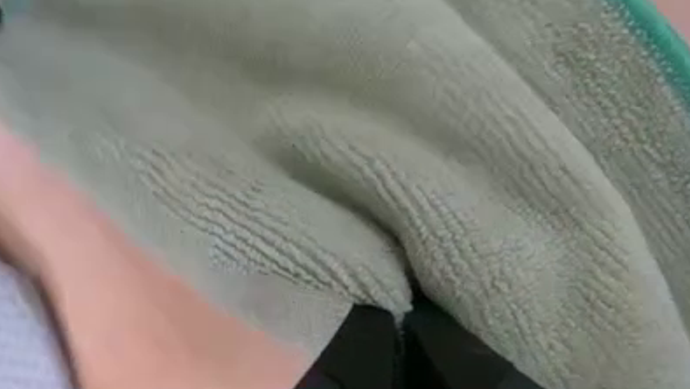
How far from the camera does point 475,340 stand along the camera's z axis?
0.269 ft

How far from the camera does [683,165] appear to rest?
0.396ft

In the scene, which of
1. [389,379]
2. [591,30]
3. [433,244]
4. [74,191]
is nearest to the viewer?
[389,379]

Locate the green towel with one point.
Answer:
(391, 268)

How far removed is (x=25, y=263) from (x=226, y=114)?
126 mm

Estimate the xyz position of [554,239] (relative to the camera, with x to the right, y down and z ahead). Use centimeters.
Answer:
(4.2, 0.9, 11.3)

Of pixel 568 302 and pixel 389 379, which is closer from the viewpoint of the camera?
pixel 389 379

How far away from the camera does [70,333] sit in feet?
0.670

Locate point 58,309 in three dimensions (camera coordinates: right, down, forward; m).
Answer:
(-0.104, 0.042, 0.204)

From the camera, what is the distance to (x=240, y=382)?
17.9cm

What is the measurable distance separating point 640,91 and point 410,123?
0.050m

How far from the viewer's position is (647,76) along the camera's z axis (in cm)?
12.3

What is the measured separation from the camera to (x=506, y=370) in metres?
0.072

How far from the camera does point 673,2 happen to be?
12.3cm

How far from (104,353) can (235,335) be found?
57 mm

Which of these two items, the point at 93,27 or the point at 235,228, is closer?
the point at 235,228

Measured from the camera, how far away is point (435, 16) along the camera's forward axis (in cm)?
12.7

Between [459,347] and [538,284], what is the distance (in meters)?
0.037
